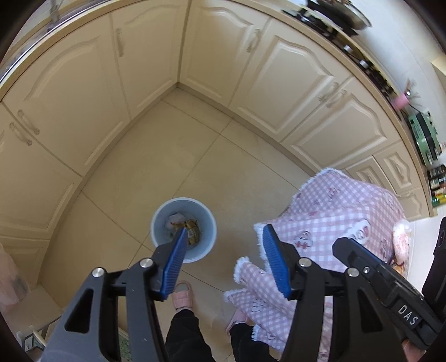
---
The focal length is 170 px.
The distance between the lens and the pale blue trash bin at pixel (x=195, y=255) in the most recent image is 24.3 in.
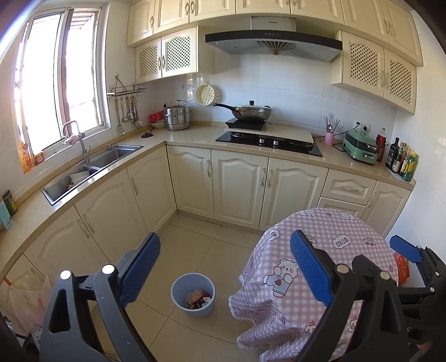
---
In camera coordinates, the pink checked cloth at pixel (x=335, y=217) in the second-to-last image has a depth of 13.4 in.
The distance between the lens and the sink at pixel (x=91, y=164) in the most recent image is 40.9 in.
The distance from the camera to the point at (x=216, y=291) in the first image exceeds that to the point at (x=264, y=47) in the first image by 8.9 in.
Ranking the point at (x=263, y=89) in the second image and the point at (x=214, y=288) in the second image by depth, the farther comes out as the point at (x=263, y=89) in the second image.
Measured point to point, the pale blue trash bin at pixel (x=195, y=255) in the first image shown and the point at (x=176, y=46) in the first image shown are 41.2 in apart.
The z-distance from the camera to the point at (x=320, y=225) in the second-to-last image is 14.4 in.
